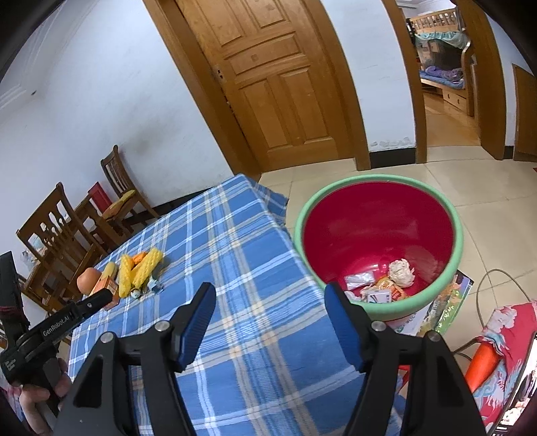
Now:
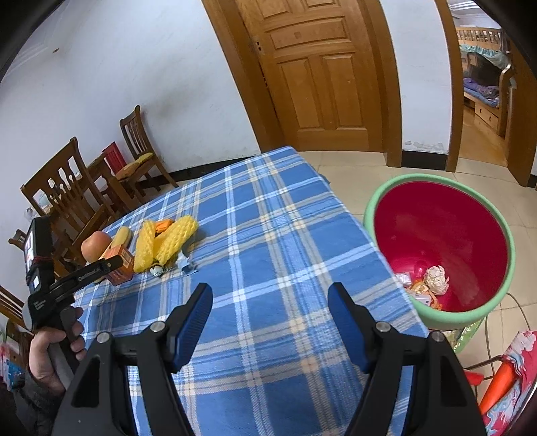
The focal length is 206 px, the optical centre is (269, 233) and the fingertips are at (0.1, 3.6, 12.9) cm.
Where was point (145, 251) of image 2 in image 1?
[124, 279]
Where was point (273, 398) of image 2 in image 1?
[210, 379]
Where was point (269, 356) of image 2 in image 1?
[207, 347]
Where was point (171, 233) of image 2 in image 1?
[143, 263]
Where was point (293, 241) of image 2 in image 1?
[229, 258]
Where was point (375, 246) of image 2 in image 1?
[296, 253]
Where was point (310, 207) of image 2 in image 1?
[247, 228]
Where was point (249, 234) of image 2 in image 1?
[200, 256]
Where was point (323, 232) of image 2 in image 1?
[253, 247]
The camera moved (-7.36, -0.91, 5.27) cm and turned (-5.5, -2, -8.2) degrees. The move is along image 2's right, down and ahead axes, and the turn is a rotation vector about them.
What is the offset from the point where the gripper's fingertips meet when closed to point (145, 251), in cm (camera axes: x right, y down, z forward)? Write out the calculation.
Same point in image 1: (124, 279)
Lens distortion: too large to triangulate
Depth ≈ 22.5 cm
Right of the camera ≈ -15.6 cm
Down from the camera ≈ 2.2 cm
Offset = (right, down, depth) - fingertips = (-15.6, 2.2, 22.5) - (0.1, 3.6, 12.9) = (-15.7, -1.4, 9.6) cm
Between the fingers? no
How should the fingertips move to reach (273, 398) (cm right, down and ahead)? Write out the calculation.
Same point in image 1: (210, 379)
Lens distortion: too large to triangulate
Depth ≈ 12.2 cm
Right of the camera ≈ 0.3 cm
Down from the camera ≈ 12.8 cm
Offset = (right, down, depth) - fingertips = (0.3, 12.8, 12.2) - (0.1, 3.6, 12.9) = (0.2, 9.2, -0.7) cm
Between the fingers? no
